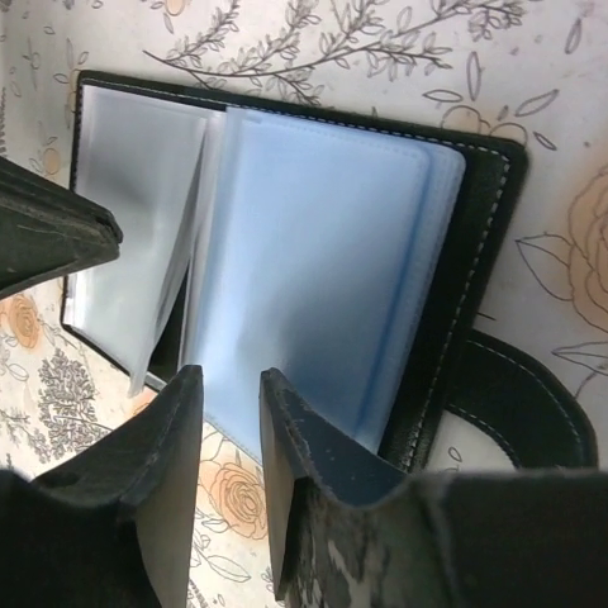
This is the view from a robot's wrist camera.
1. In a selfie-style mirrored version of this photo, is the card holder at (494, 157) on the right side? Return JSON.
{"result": "no"}
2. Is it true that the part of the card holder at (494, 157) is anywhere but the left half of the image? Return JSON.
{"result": "yes"}
